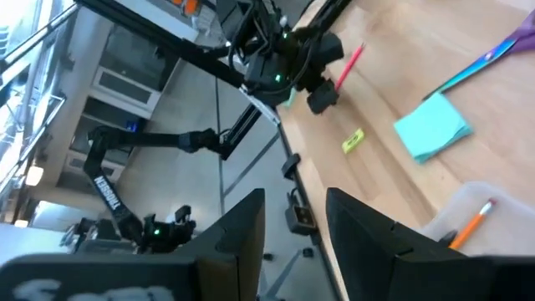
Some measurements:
Gripper shoves the purple-handled scissors near (519,42) sideways, camera view: which way does it go, left or right?
Right.
Suppose you stand behind the camera facing the same way. Which shoulder, right or left, is the purple-handled scissors near (519,42) farther from?
Left.
